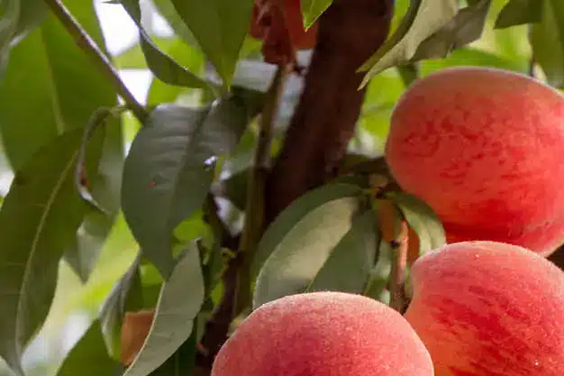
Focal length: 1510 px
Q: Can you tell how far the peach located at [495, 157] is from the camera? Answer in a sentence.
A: The picture puts the peach located at [495, 157] at a depth of 50.8 cm.
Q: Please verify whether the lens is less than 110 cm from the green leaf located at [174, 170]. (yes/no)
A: Yes
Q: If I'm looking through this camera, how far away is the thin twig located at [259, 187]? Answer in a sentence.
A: By my estimate, the thin twig located at [259, 187] is 55.6 cm from the camera.
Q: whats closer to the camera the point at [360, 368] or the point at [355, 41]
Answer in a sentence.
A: Between the point at [360, 368] and the point at [355, 41], the lens is nearest to the point at [360, 368].
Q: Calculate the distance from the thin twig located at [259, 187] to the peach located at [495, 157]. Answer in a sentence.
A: Going straight from the thin twig located at [259, 187] to the peach located at [495, 157] covers 9.8 cm.
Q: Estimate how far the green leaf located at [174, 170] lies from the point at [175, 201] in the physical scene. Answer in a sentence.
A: The point at [175, 201] and the green leaf located at [174, 170] sit about 1.4 cm from each other.
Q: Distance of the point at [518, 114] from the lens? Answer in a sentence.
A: The picture puts the point at [518, 114] at a depth of 51.4 cm.
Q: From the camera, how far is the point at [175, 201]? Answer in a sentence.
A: The estimated depth of the point at [175, 201] from the camera is 51.4 cm.
